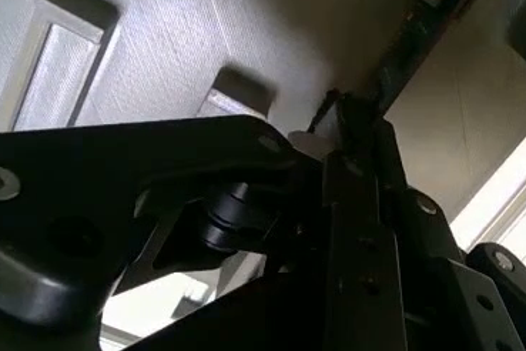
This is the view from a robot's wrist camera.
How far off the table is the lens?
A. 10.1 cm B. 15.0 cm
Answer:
B.
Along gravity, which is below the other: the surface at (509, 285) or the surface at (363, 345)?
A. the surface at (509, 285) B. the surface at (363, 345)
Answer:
A.
